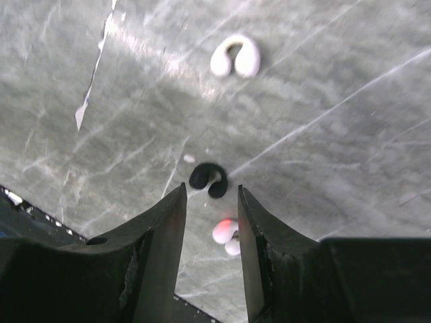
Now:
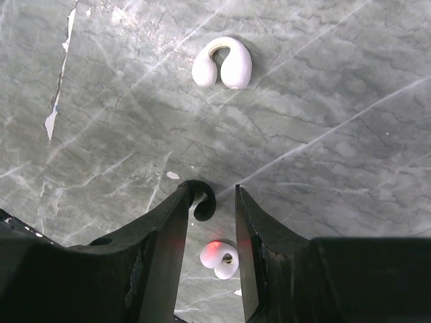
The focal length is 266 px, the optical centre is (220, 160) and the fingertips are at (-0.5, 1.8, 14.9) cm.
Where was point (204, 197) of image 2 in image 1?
[217, 177]
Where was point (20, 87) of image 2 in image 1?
[56, 82]
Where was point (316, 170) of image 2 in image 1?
[314, 148]
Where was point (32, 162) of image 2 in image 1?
[59, 152]
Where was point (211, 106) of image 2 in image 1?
[225, 95]
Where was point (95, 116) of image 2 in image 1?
[122, 106]
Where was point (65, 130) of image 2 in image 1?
[93, 121]
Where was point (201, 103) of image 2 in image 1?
[216, 92]
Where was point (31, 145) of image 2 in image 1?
[60, 136]
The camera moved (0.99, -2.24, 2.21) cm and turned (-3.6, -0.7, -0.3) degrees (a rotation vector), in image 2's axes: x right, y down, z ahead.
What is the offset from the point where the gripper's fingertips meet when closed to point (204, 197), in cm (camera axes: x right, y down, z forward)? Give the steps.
In image 1: (217, 177)
Lens distortion: small
Corrected for the turn = (217, 177) rotated by (3.6, 0.7, 0.3) degrees = (220, 160)
Shift in y = 160 − 197 = -37 px
Pixels from centre = 160 − 160 = 0 px
Depth = (focal length × move down − pixels from centre × move ahead) / shift = (266 × (-2.24) − 0 × 2.21) / (-37) = (-595.84 − 0) / (-37) = -595.84 / (-37) = 16.1 cm
Right of the camera = (x − centre x) × depth / focal length = (204 − 220) × 16.1 / 266 = -1.0 cm
Down from the camera = (y − centre y) × depth / focal length = (197 − 160) × 16.1 / 266 = 2.2 cm
From the fingertips = (right, down, depth) − fingertips = (-1.0, 2.2, 16.1) − (-0.5, 1.8, 14.9) = (-0.5, 0.4, 1.2) cm
Between the fingers? maybe
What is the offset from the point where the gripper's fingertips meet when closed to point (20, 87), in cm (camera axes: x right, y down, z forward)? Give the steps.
In image 1: (56, 82)
Lens distortion: small
Corrected for the turn = (56, 82) rotated by (3.6, 0.7, 0.3) degrees = (58, 63)
Shift in x = 58 − 20 = 38 px
Pixels from centre = 58 − 220 = -162 px
Depth = (focal length × move right − pixels from centre × move ahead) / shift = (266 × 0.99 − (-162) × 2.21) / 38 = (263.34 − (-358.02)) / 38 = 621.36 / 38 = 16.4 cm
Right of the camera = (x − centre x) × depth / focal length = (20 − 220) × 16.4 / 266 = -12.3 cm
Down from the camera = (y − centre y) × depth / focal length = (87 − 160) × 16.4 / 266 = -4.5 cm
From the fingertips = (right, down, depth) − fingertips = (-12.3, -4.5, 16.4) − (-0.5, 1.8, 14.9) = (-11.8, -6.3, 1.5) cm
Between the fingers? no
